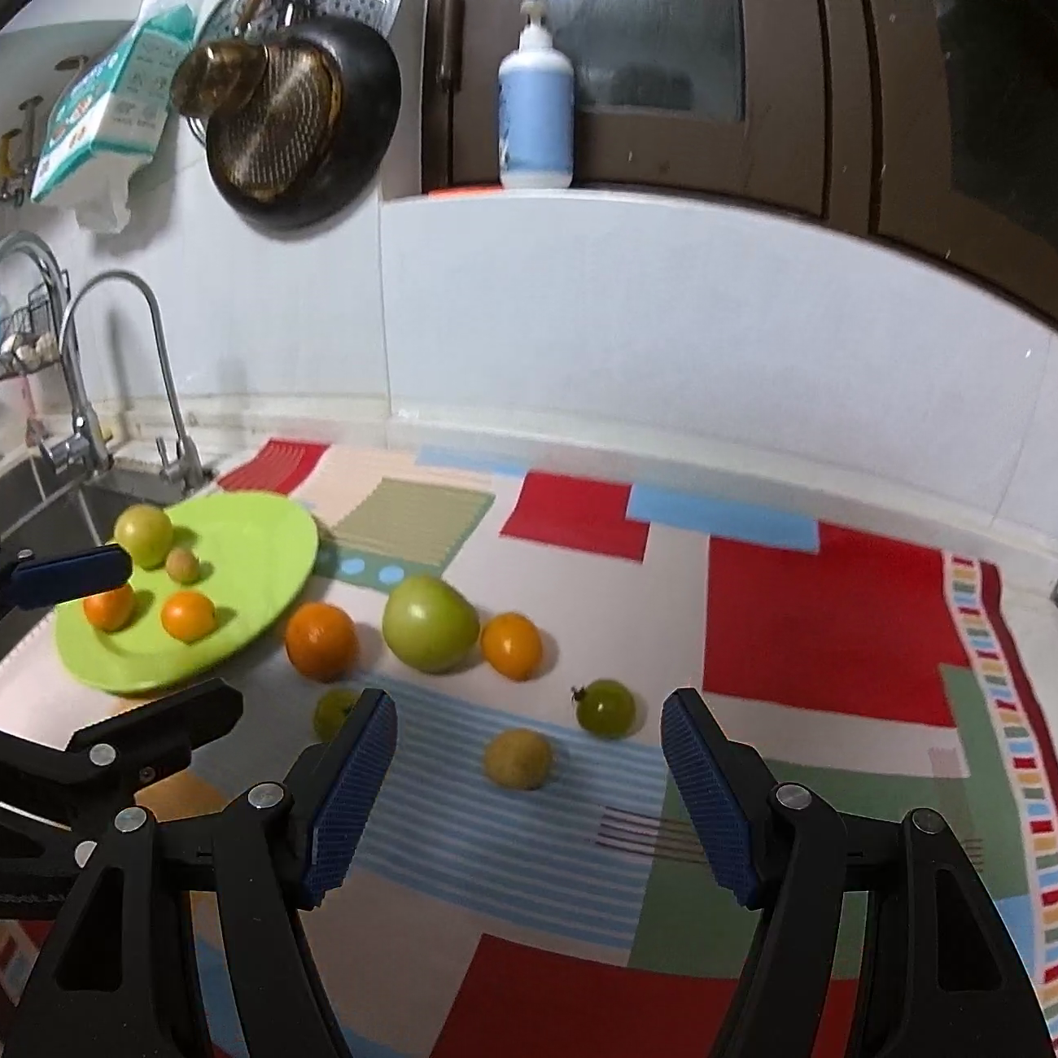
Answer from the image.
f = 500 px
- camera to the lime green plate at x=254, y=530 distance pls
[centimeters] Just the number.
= 35.4
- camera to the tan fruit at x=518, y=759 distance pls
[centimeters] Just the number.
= 19.6
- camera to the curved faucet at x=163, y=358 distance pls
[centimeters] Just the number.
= 37.9
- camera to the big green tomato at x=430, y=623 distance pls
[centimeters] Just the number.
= 23.8
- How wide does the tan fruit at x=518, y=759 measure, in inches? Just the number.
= 1.2
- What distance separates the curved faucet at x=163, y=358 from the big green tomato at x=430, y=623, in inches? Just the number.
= 16.7
